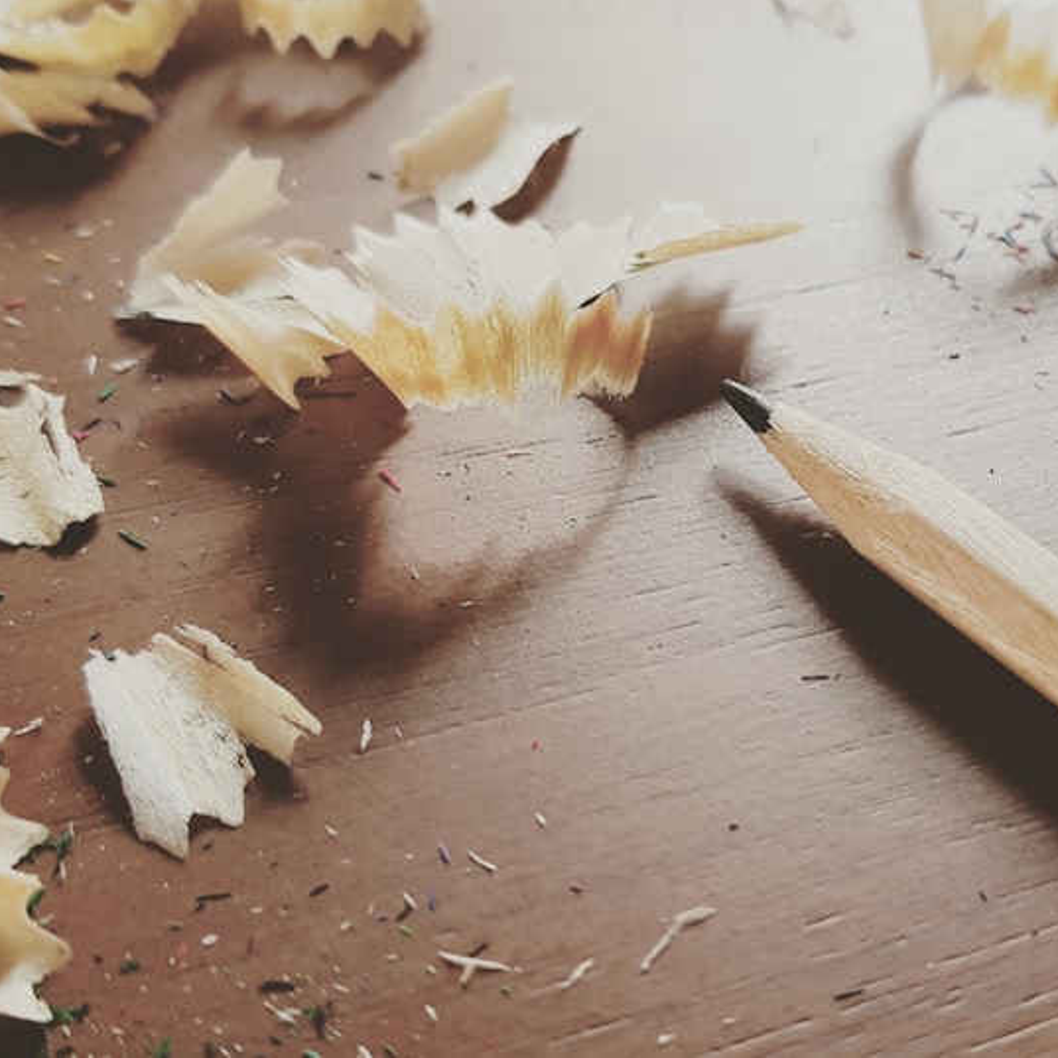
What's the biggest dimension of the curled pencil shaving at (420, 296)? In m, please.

It's about 0.039 meters long.

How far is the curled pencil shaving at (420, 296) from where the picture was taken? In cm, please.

Close to 12.1 centimeters.

